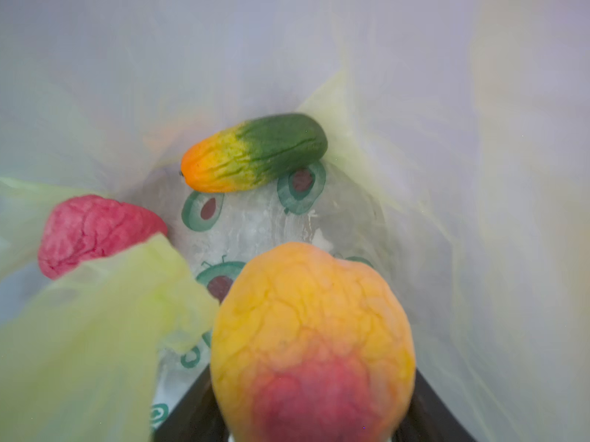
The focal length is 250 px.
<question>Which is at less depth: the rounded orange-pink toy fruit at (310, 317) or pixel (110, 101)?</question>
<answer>I'd say the rounded orange-pink toy fruit at (310, 317).</answer>
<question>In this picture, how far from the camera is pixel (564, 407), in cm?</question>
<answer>The depth is 16.7 centimetres.</answer>
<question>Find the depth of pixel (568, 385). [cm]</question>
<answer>Depth: 17.0 centimetres.</answer>
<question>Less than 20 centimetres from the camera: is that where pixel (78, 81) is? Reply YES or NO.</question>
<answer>NO.</answer>
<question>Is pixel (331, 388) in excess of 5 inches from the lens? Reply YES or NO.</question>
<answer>NO.</answer>
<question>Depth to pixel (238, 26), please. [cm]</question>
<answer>Somewhere near 29.6 centimetres.</answer>
